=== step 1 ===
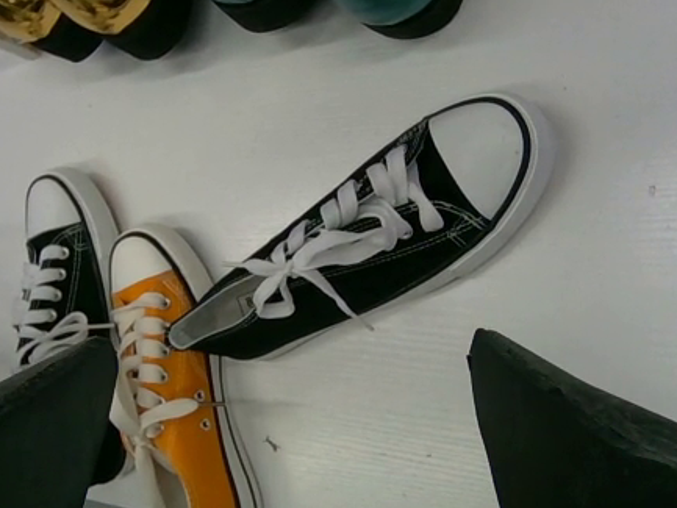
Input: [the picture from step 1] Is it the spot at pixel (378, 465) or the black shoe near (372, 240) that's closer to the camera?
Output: the black shoe near (372, 240)
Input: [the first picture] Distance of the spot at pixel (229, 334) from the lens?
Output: 38.6 centimetres
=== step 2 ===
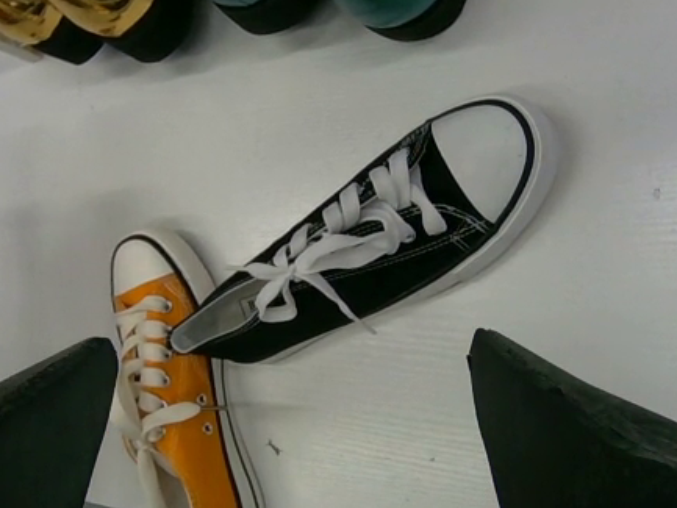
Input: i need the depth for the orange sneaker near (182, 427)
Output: 39.7 centimetres
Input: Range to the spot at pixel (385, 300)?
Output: 37.7 centimetres
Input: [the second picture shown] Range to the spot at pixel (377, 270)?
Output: 36.3 centimetres
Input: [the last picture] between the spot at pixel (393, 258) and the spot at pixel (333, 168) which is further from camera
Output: the spot at pixel (333, 168)
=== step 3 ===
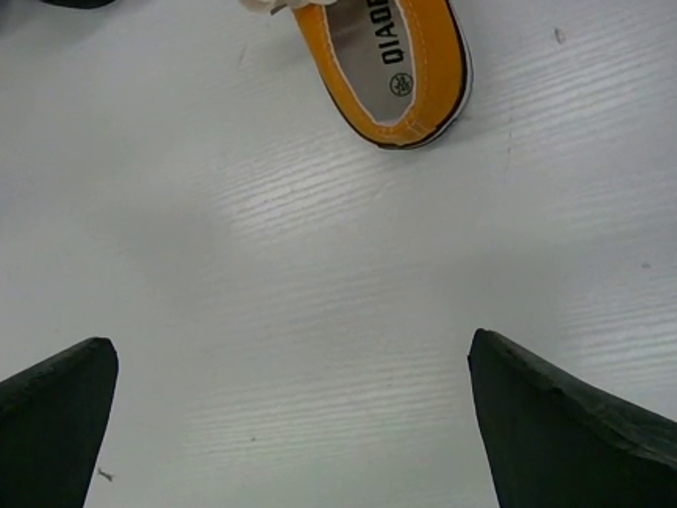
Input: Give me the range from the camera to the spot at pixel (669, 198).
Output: 29.0 centimetres
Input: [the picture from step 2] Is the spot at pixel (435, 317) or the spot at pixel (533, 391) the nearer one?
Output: the spot at pixel (533, 391)
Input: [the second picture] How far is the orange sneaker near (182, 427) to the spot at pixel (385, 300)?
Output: 15.7 centimetres
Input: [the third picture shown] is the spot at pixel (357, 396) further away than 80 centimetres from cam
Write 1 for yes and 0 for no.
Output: 0
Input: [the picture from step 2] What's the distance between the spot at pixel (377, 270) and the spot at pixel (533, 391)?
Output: 25.6 centimetres
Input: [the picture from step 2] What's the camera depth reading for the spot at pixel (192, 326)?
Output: 38.2 centimetres
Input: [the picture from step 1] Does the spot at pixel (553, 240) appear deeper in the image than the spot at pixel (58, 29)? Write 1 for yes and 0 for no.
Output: 0
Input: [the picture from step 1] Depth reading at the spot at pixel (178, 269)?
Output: 43.7 centimetres
